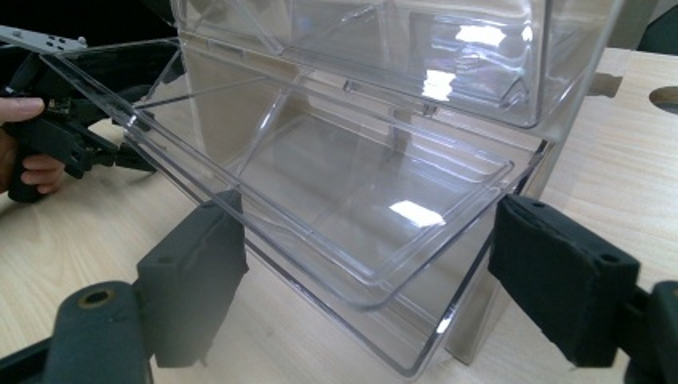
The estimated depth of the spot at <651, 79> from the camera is 33.4 cm.
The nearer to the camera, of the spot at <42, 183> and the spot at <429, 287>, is the spot at <429, 287>.
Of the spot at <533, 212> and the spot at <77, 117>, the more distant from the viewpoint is the spot at <77, 117>.
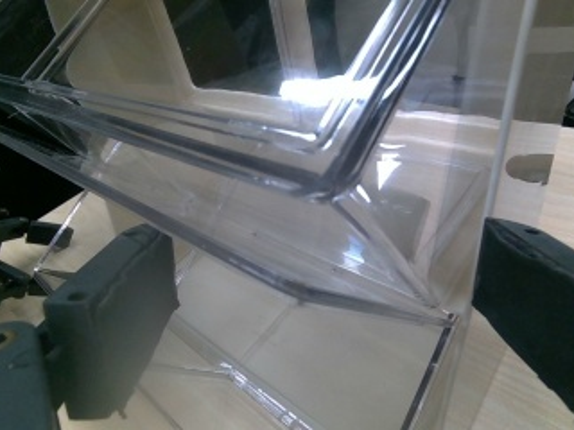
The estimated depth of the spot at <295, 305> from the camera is 29.5 cm.
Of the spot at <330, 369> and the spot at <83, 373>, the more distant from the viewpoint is the spot at <330, 369>.
